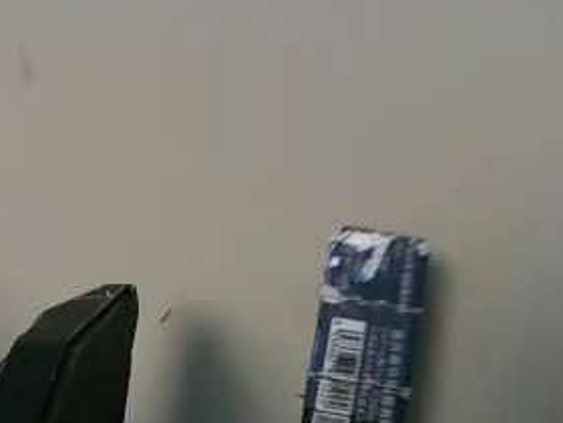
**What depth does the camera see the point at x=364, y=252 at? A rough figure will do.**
roughly 0.13 meters

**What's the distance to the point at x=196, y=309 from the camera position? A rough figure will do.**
roughly 0.14 meters

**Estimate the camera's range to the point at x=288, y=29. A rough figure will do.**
roughly 0.16 meters

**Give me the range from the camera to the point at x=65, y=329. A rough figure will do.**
roughly 0.10 meters

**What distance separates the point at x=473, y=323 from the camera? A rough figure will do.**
roughly 0.13 meters

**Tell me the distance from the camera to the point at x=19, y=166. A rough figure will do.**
roughly 0.15 meters

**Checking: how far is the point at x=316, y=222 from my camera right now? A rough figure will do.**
roughly 0.14 meters

